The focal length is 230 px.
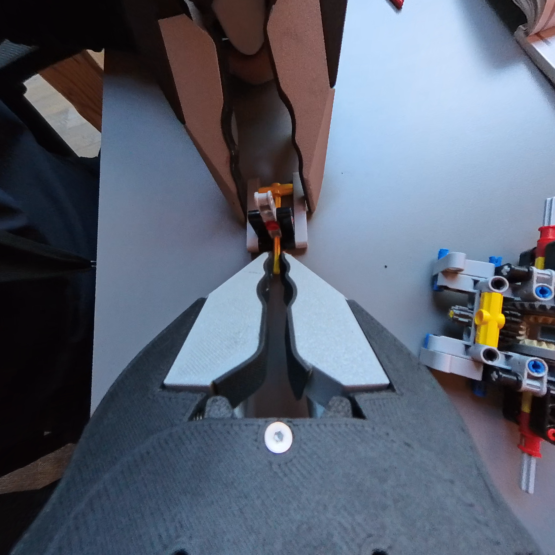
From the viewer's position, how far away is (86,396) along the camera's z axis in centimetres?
26.8

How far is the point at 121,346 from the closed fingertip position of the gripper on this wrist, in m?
0.126

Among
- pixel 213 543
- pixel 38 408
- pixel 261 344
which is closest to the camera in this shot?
pixel 213 543

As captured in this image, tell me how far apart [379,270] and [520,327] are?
65mm

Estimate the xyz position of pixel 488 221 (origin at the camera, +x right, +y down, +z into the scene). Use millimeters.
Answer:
(123, -33, 136)

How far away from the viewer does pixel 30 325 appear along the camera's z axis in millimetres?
197

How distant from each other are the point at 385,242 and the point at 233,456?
13.7cm

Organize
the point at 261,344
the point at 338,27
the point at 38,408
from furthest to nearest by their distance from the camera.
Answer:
1. the point at 38,408
2. the point at 338,27
3. the point at 261,344

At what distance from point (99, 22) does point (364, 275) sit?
0.338m

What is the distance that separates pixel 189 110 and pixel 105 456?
148 millimetres

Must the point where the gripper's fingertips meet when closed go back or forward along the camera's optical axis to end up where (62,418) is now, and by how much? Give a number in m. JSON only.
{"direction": "forward", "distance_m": 0.120}

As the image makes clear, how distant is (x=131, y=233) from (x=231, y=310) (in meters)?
0.145

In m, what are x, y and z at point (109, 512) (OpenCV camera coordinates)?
(-0.029, 0.040, 0.040)

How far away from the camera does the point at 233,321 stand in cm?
8.5

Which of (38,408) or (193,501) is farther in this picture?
(38,408)

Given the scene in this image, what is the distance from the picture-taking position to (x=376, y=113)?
0.167 m

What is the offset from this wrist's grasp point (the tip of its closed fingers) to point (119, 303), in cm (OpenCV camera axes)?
(-11.6, 3.3, 1.9)

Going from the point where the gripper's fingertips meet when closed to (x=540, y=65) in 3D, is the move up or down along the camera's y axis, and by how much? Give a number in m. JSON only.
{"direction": "up", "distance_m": 0.122}

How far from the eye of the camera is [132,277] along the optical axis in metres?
0.175

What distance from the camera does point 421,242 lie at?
0.462ft

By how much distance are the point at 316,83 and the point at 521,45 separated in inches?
6.37

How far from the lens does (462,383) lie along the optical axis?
0.121 metres

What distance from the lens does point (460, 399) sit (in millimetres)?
120

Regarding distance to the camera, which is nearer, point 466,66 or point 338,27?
point 338,27

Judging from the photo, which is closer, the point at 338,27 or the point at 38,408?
the point at 338,27

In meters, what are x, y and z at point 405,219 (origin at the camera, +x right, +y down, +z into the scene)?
(0.080, -0.036, 0.146)

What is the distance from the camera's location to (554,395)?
0.311 feet
